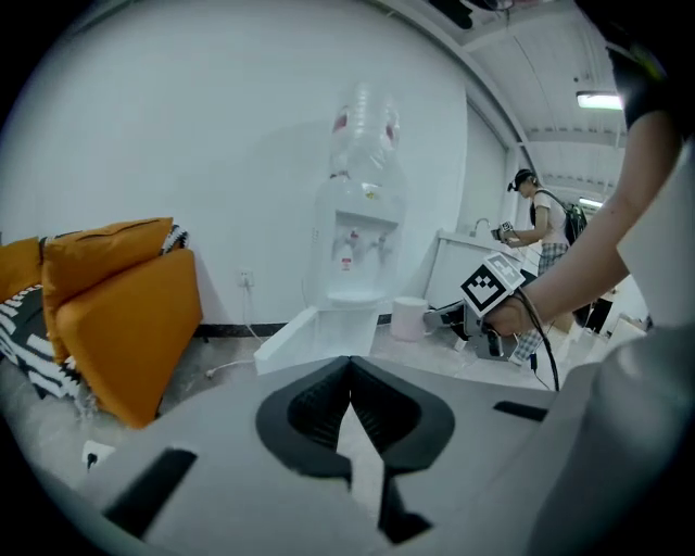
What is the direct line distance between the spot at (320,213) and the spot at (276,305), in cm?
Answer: Estimated: 61.0 cm.
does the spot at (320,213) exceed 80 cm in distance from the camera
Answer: nope
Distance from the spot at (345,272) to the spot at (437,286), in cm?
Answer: Somewhere around 98.7 cm.
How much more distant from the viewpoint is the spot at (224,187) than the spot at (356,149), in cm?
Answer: The spot at (224,187) sits 10.7 cm further back.
